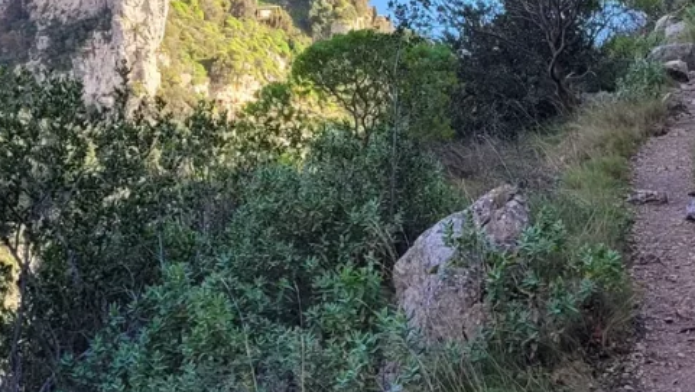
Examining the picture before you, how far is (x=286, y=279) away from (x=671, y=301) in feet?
7.51

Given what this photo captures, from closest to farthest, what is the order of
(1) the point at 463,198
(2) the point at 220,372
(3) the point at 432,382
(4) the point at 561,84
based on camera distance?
(3) the point at 432,382 → (2) the point at 220,372 → (1) the point at 463,198 → (4) the point at 561,84

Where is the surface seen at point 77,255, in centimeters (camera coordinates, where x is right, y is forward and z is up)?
(-208, 691, -45)

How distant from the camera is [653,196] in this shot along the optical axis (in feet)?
22.8

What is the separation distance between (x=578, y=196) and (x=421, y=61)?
336 centimetres

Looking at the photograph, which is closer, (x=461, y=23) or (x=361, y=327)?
(x=361, y=327)

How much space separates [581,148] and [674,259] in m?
3.08

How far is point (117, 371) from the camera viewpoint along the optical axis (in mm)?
5331

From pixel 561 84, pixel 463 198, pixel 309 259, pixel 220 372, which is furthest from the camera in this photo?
pixel 561 84

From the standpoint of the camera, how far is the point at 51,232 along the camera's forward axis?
6638 millimetres

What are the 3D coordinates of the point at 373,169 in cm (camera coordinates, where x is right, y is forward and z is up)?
(21, 733, 22)

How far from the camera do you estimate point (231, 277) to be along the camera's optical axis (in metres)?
6.15

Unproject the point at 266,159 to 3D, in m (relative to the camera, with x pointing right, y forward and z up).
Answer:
(-0.78, 8.66, 0.35)

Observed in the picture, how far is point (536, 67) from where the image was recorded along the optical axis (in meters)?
11.6

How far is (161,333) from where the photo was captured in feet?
18.4

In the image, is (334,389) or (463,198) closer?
(334,389)

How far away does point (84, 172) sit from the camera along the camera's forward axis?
6.77m

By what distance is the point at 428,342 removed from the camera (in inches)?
177

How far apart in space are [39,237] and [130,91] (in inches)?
71.7

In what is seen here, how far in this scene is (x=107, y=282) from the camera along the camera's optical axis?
701cm

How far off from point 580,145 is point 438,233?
3.62 metres

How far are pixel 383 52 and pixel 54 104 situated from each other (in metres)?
3.76

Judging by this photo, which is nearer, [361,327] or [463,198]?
[361,327]
